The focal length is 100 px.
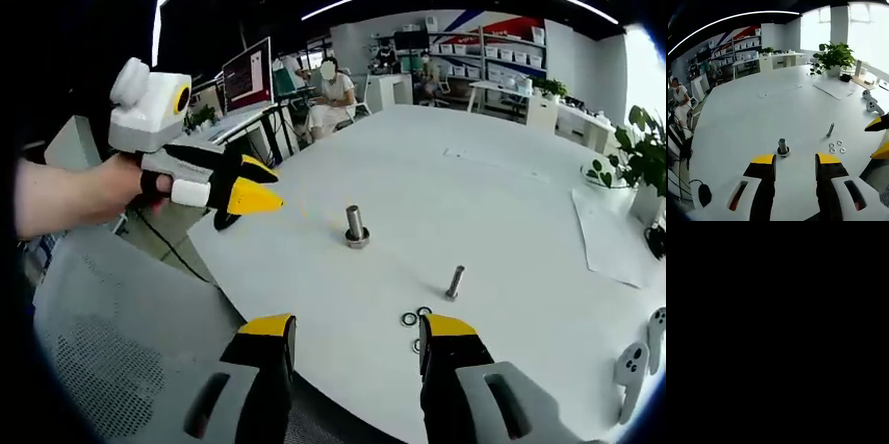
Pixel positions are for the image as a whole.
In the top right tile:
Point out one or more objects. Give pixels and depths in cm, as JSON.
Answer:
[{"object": "table", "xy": [741, 119], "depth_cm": 43.0}]

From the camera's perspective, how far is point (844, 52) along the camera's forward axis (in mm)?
620

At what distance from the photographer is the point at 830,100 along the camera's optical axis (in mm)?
482

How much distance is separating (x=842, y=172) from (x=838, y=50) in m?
0.97

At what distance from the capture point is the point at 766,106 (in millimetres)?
490

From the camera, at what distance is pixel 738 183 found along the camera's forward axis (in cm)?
5.5

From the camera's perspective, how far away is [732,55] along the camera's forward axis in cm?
382.6

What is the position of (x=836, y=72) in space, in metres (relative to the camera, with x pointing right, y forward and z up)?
(0.550, 0.771, 0.378)

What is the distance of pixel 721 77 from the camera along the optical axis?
3.63 metres

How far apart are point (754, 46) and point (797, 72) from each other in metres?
4.30

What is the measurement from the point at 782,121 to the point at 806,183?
25.4 centimetres

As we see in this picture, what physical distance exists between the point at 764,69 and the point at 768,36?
280.3 centimetres

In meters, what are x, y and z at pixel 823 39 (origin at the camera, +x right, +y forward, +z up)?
(1.347, 2.307, 2.360)

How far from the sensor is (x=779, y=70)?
3.489 ft

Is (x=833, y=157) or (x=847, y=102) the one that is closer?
(x=833, y=157)

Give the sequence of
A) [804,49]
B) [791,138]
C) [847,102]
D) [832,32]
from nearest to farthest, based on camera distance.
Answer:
[791,138] < [847,102] < [832,32] < [804,49]

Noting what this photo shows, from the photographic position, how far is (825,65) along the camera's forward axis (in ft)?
2.34

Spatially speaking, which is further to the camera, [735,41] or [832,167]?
[735,41]
